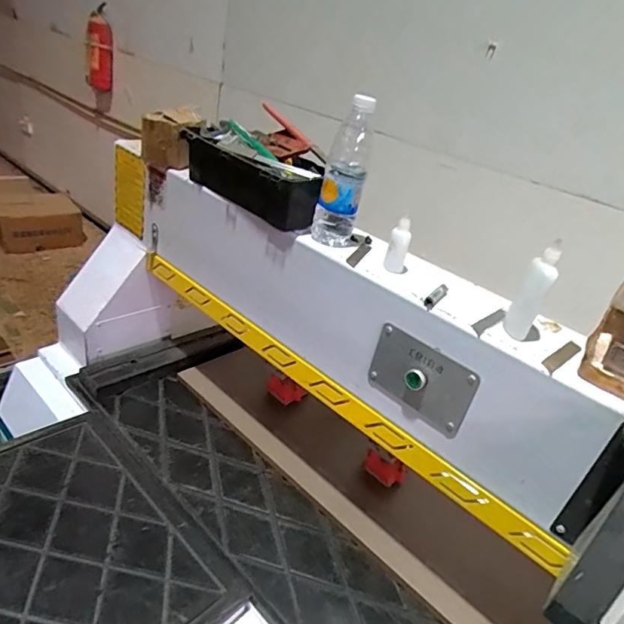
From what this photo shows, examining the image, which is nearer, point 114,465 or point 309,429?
point 114,465

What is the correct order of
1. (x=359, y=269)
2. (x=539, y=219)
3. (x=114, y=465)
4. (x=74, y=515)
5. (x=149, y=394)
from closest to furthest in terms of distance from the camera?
(x=359, y=269) < (x=74, y=515) < (x=114, y=465) < (x=149, y=394) < (x=539, y=219)

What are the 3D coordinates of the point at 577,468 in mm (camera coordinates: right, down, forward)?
(299, 176, 532)

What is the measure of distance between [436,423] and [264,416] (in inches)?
20.80

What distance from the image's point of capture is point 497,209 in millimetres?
1934

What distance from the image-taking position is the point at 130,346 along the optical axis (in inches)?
44.13

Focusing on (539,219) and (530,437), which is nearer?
(530,437)

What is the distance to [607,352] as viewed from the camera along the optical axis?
0.520 meters

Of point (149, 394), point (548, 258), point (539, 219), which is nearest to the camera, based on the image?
point (548, 258)

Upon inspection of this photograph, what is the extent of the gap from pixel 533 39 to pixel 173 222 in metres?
1.432

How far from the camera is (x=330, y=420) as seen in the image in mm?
1045

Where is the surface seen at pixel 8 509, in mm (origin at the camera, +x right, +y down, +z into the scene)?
(-474, 309, 738)

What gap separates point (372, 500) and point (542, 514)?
0.433 metres

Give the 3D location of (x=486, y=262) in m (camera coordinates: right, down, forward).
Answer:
(0.742, -0.210, 2.012)

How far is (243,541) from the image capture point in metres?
0.786

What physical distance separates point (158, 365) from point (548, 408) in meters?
0.811

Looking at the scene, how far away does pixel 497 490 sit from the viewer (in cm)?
61.0

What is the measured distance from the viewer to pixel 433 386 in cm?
63.8

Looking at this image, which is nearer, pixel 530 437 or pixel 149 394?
pixel 530 437

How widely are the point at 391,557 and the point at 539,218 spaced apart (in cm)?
144.1

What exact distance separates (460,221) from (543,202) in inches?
15.54

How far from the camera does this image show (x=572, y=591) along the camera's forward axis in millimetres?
457

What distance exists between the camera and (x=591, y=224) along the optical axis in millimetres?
1666
